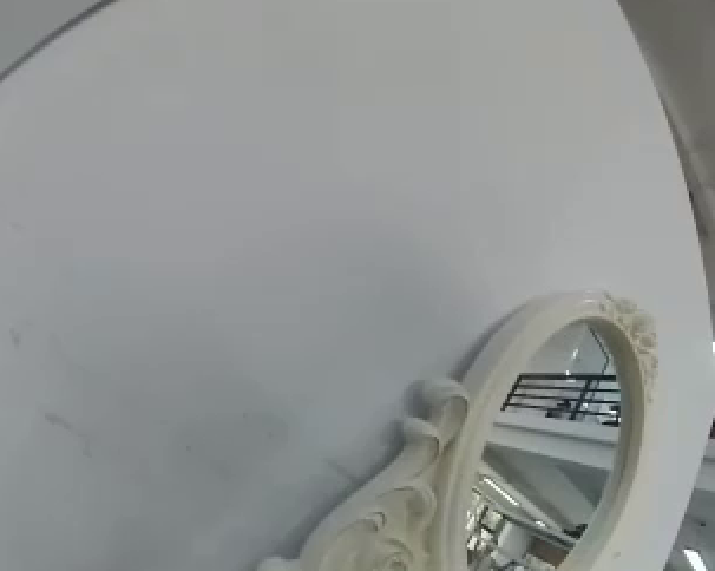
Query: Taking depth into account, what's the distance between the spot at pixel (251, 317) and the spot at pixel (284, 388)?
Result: around 9 cm
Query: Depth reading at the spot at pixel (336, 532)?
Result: around 33 cm
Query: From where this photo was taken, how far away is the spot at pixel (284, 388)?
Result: around 40 cm
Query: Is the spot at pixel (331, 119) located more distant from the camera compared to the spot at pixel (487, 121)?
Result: no
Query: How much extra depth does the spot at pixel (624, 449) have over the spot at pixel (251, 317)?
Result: around 17 cm
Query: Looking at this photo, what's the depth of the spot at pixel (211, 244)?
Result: around 41 cm
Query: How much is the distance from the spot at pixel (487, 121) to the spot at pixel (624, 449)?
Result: around 73 cm
